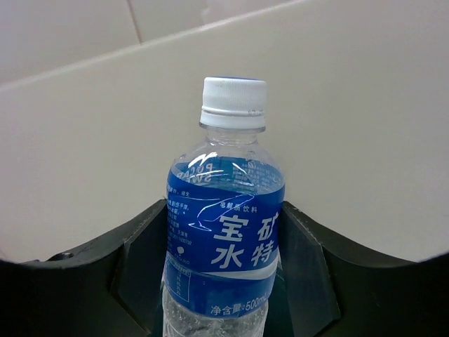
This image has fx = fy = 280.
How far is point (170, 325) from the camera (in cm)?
14.2
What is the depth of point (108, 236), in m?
0.094
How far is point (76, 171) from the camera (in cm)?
50.8
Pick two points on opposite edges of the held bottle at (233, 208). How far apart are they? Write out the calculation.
Real size: about 5.2 cm
Opposite edges: (167, 205), (279, 211)
Size in the image = sqrt((279 - 167)^2 + (211 - 205)^2) = 112 px
